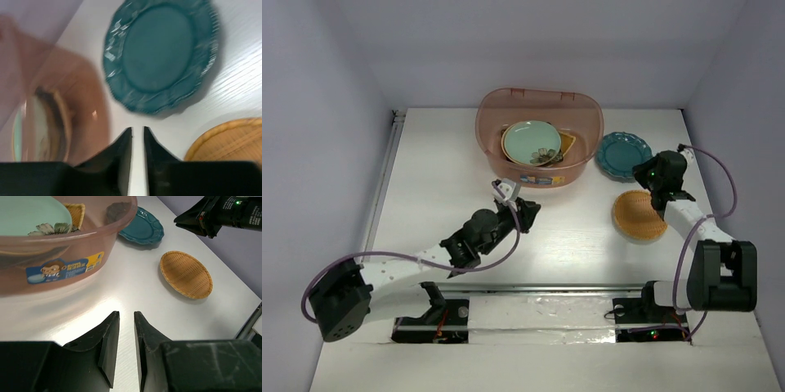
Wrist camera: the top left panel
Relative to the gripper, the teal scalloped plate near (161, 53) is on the right.
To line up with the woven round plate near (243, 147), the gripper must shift right.
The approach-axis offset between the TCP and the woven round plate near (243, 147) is 1.1 centimetres.
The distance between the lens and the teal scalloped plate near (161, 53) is 27.5 centimetres.
